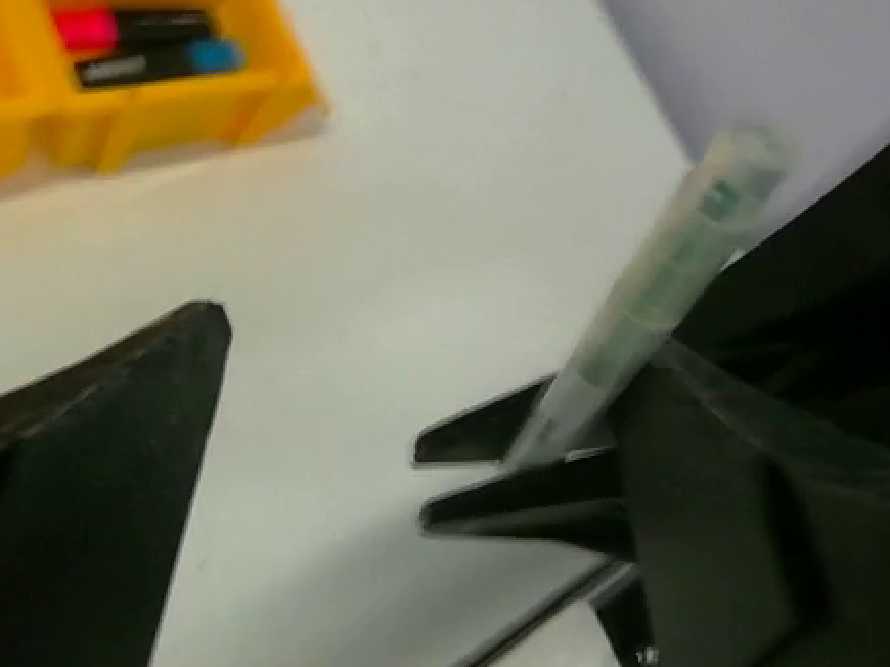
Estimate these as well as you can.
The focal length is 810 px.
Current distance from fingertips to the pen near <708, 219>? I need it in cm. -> About 7.0 centimetres
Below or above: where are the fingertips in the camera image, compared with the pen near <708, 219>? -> Below
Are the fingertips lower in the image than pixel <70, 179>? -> Yes
